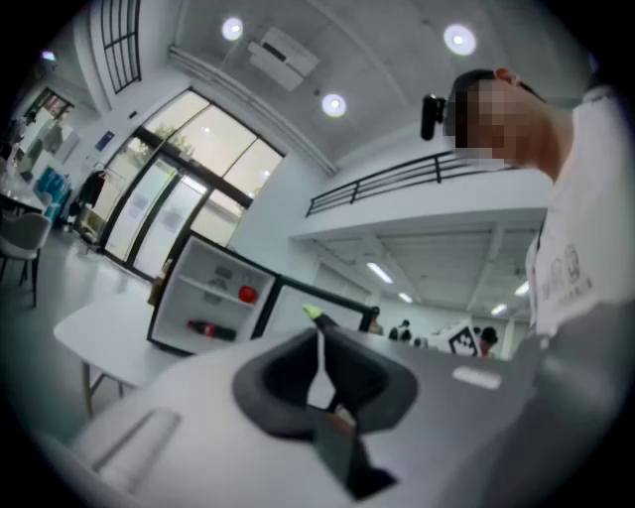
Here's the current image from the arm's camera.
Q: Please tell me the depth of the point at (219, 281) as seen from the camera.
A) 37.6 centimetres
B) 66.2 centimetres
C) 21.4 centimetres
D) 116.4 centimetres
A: B)
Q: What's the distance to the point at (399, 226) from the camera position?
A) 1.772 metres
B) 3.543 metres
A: A)
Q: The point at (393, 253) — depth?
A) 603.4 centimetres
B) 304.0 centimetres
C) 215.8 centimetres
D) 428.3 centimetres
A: B)
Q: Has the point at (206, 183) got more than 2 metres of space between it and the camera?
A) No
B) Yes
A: B)
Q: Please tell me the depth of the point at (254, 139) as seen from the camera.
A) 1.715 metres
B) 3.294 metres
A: B)
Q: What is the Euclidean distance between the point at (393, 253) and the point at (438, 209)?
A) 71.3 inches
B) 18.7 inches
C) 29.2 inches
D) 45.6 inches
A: A)
